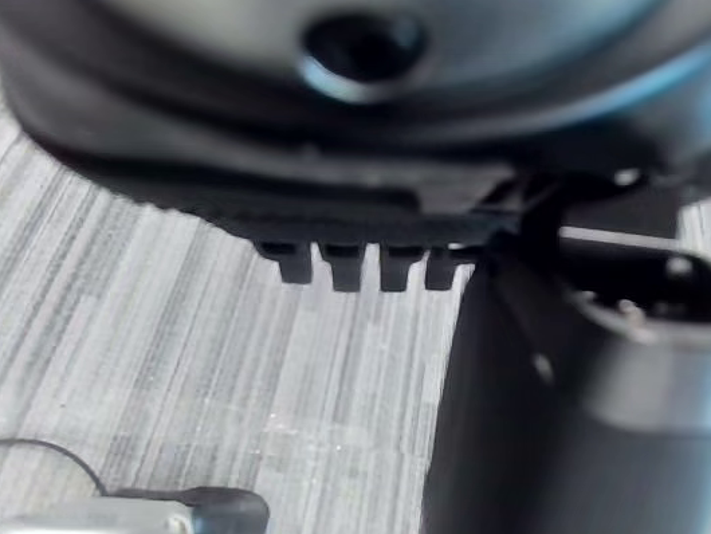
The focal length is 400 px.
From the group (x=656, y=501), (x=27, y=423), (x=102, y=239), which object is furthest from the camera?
(x=102, y=239)

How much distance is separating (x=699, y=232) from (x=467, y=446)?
3.549 ft

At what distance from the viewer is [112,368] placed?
0.561 metres

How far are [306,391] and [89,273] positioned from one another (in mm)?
351

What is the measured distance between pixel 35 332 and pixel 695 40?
70.6 centimetres

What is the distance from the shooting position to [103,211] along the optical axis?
63.6cm

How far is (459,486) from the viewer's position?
60mm

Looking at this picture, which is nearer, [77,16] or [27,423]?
[77,16]

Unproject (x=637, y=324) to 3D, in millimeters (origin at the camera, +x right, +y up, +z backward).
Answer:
(29, -6, -39)

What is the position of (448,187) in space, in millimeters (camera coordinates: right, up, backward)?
(13, 11, -55)

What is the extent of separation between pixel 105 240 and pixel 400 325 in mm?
461

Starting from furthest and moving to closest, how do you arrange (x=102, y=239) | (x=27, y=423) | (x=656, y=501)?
(x=102, y=239)
(x=27, y=423)
(x=656, y=501)

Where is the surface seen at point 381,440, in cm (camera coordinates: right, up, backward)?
(4.0, -26.6, -58.8)

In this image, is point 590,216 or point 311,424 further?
point 311,424

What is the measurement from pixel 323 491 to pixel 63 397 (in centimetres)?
36.8

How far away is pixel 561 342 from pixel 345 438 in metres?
0.590

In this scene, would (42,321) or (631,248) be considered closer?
(631,248)

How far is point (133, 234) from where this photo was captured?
63.0 cm

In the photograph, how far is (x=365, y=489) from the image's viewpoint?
22.23 inches

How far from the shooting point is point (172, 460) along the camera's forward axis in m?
0.534

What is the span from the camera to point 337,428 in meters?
0.582

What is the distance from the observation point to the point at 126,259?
0.616m

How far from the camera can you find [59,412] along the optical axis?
0.533m
